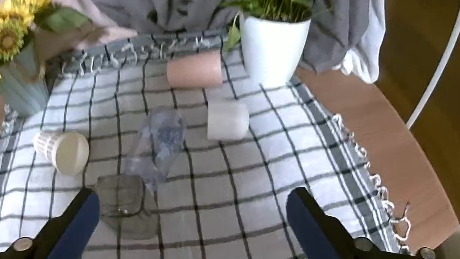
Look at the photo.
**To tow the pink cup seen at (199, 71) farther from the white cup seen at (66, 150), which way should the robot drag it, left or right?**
right

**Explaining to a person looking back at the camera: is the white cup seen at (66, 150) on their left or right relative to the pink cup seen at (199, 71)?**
right

